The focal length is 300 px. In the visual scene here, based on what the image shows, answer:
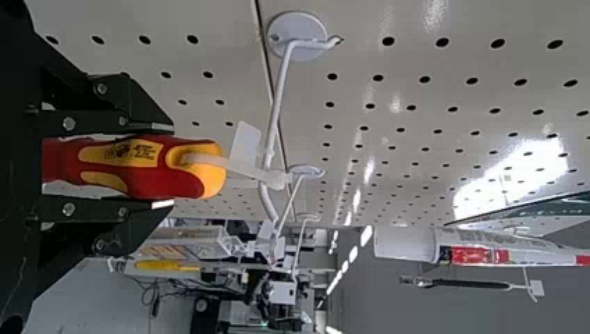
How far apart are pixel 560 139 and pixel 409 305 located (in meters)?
3.853

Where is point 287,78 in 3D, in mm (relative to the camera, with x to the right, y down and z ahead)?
(-5, -58, 199)

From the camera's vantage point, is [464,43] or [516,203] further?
[516,203]

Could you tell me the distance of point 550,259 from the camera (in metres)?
0.263

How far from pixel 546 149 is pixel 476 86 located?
0.120 metres

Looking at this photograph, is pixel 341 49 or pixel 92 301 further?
pixel 92 301

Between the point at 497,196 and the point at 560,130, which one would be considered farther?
the point at 497,196

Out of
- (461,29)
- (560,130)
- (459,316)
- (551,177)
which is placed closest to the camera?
(461,29)

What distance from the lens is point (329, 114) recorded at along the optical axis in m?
0.232

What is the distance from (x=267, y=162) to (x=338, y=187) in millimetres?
236

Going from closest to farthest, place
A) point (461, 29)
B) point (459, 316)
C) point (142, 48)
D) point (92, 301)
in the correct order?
1. point (461, 29)
2. point (142, 48)
3. point (92, 301)
4. point (459, 316)

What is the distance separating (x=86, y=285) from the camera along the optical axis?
2083 mm

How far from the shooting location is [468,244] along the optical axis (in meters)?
0.275

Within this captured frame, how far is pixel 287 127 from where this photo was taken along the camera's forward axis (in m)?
0.253

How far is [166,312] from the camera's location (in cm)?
307.6

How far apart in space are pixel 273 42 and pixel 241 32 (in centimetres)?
1.9

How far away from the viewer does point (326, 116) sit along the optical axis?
234mm

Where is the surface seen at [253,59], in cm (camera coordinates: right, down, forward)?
(-2.6, -6.6, 18.6)

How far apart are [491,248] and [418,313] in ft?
12.332

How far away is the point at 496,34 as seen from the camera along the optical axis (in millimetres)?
157

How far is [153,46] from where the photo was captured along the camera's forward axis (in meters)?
0.181

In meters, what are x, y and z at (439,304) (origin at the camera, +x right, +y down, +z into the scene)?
(1.553, 1.496, 3.230)

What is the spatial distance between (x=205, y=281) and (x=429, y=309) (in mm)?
2565
